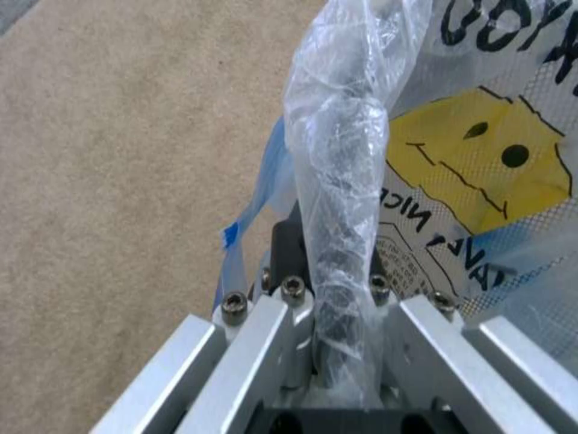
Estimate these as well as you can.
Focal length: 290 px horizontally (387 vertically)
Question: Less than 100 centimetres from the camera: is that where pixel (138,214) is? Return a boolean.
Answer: true

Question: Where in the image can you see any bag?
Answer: (481,151)

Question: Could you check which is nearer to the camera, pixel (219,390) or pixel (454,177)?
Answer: The nearer one is pixel (219,390).

